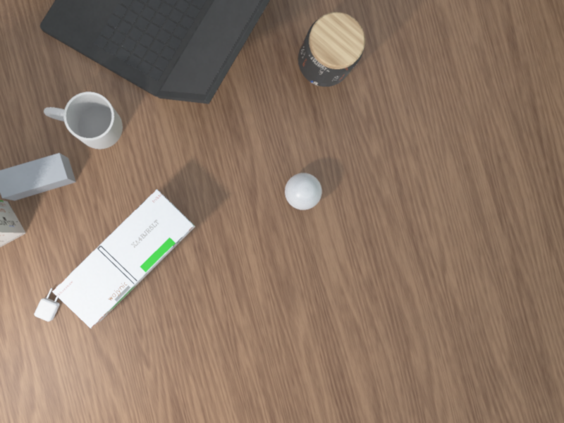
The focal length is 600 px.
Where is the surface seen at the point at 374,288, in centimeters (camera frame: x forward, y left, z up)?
(96.8, -14.7, -12.3)

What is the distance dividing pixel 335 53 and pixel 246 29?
0.15 metres

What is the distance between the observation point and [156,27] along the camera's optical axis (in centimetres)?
93.3

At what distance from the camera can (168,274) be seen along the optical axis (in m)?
0.93

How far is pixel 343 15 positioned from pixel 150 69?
304 mm

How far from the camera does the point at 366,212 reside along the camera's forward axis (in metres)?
0.97

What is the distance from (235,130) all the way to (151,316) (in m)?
0.32

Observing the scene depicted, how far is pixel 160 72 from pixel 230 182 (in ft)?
0.65

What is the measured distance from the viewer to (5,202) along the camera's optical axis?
2.940 ft

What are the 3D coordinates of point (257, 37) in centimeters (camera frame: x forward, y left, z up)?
(96.4, 3.9, 27.7)

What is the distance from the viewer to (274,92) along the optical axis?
96.3cm

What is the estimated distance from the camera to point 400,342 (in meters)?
0.97

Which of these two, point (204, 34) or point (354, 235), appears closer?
point (204, 34)

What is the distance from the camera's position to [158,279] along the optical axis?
0.93 m

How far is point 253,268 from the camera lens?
37.28 inches

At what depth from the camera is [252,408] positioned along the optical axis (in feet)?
3.08

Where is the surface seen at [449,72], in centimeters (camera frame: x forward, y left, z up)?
(99.9, -27.6, 23.0)

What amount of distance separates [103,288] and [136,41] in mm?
380

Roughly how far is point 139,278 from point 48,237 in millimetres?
172

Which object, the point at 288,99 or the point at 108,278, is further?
the point at 288,99

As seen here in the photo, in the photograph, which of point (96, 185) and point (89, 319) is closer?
point (89, 319)
